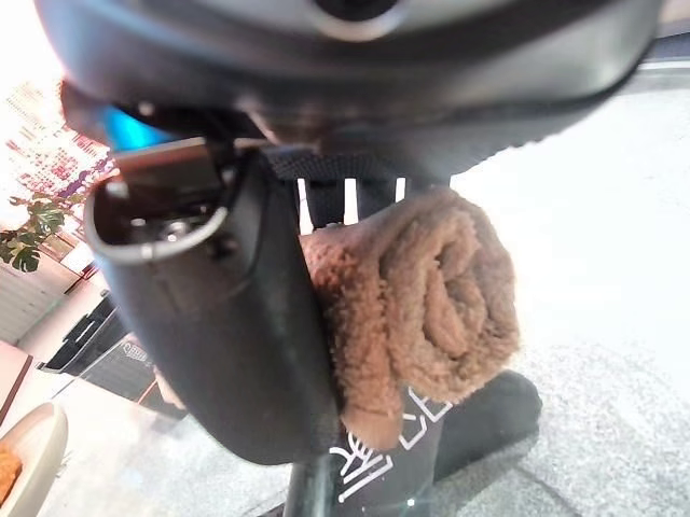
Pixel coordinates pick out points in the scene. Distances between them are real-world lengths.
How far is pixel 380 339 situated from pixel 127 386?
0.425 meters

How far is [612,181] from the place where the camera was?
0.599 metres

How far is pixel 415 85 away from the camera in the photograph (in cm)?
5.0

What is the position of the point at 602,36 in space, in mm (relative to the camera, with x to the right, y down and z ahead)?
(37, -33, 46)

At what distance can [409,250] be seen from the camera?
78 millimetres

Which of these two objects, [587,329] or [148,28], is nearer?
[148,28]

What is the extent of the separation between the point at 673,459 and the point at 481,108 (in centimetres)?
47.3

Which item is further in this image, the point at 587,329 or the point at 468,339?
the point at 587,329

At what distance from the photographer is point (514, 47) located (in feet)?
0.151

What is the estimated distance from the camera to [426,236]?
0.256 feet

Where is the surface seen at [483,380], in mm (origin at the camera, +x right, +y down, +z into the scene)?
(35, 28, 82)

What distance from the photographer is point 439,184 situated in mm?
81

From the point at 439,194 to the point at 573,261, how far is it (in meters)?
0.582

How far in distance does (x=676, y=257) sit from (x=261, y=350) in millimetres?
617

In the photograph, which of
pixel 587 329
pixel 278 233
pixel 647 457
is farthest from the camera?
pixel 587 329

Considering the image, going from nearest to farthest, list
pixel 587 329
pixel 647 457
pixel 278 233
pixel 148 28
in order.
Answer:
pixel 148 28 → pixel 278 233 → pixel 647 457 → pixel 587 329

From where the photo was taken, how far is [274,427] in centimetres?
7.9

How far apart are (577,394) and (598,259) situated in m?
0.230

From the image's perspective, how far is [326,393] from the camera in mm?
81

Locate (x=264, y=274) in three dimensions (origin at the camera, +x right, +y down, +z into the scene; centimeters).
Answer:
(-1.5, 0.1, 6.1)

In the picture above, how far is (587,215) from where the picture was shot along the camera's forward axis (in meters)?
0.585

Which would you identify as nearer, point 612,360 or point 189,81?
point 189,81

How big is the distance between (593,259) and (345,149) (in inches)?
24.03
